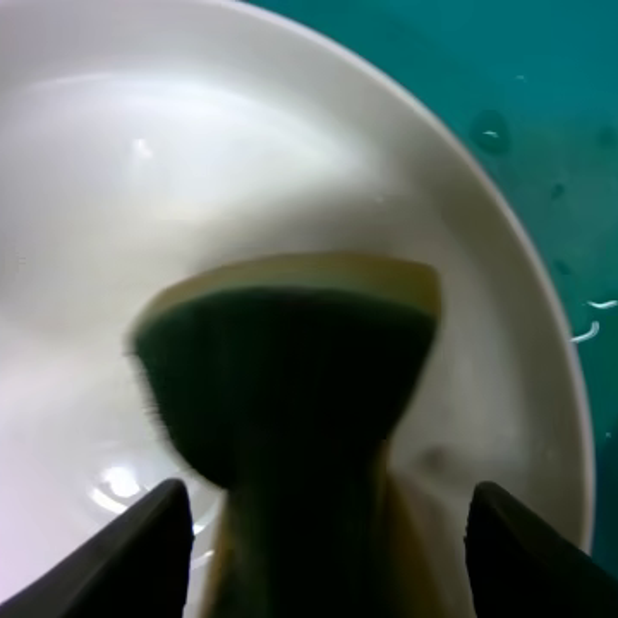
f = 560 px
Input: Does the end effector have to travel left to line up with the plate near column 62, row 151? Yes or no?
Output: yes
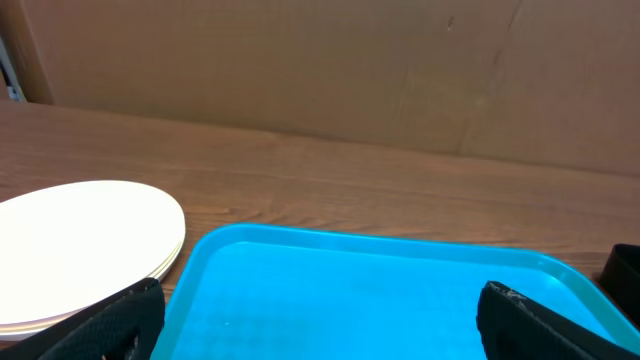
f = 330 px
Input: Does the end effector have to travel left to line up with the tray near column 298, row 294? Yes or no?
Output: yes
